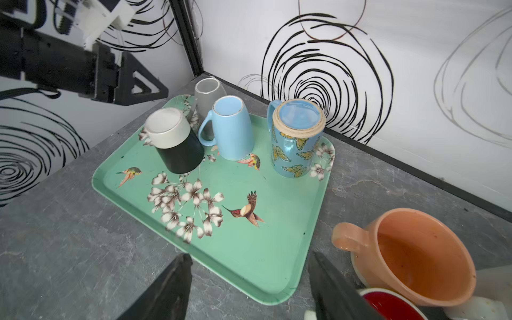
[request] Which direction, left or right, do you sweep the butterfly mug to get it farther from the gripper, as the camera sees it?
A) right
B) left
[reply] A) right
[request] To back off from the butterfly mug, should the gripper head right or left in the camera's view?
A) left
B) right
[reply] A) left
